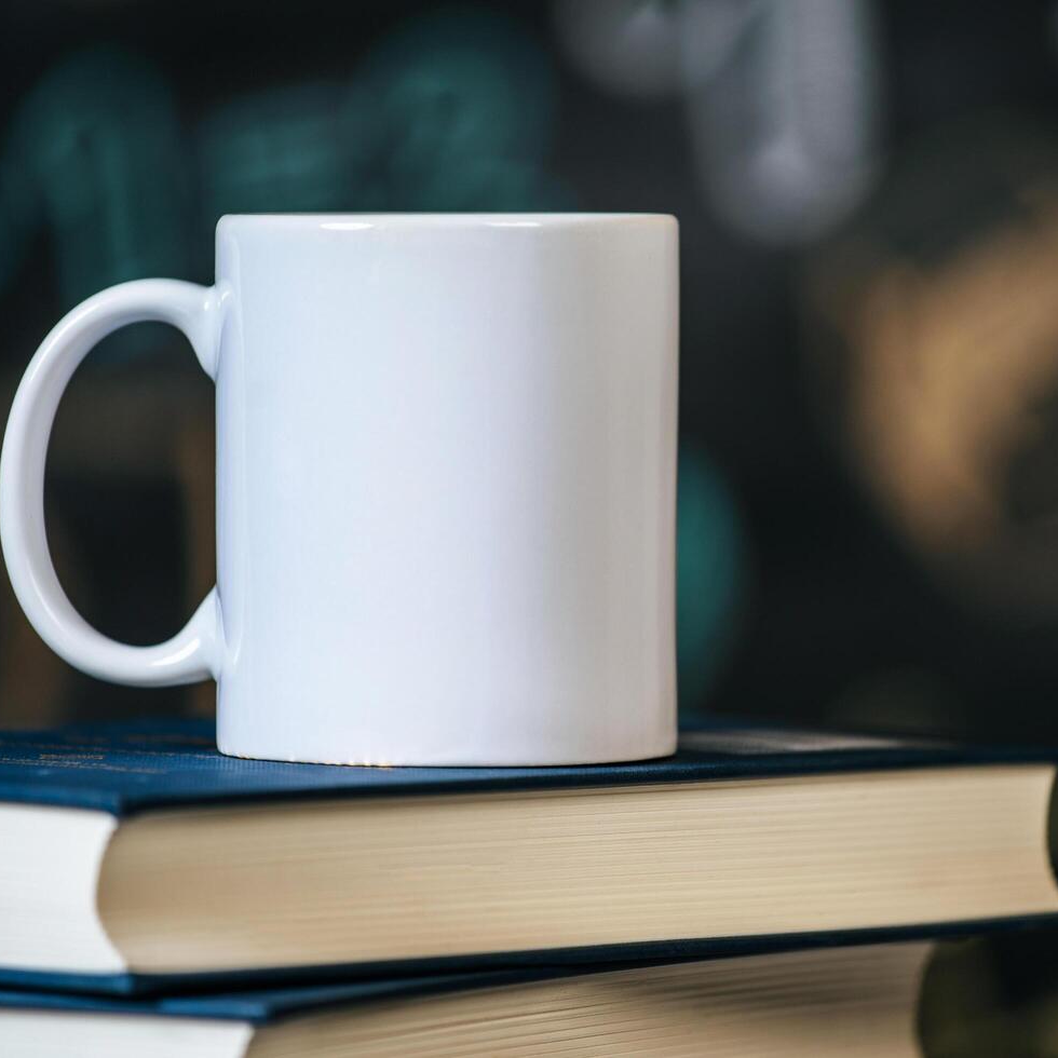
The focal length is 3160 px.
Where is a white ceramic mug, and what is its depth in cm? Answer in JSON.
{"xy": [409, 486], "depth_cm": 55.3}
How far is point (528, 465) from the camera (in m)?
0.556
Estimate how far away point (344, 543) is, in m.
0.556
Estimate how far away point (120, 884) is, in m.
0.504
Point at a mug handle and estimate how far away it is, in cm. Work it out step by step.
Location: (28, 486)
Endpoints: (95, 674), (102, 292)
Apparent size = sqrt((102 - 95)^2 + (674 - 292)^2) = 382 px
Real size ≈ 7.0 cm
Depth = focal length * real size / apparent size = 3160 * 7.0 / 382 = 57.9 cm
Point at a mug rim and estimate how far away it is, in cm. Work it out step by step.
Location: (438, 221)
Endpoints: (216, 225), (677, 218)
Apparent size = sqrt((677 - 216)^2 + (225 - 218)^2) = 461 px
Real size ≈ 8.1 cm
Depth = focal length * real size / apparent size = 3160 * 8.1 / 461 = 55.5 cm
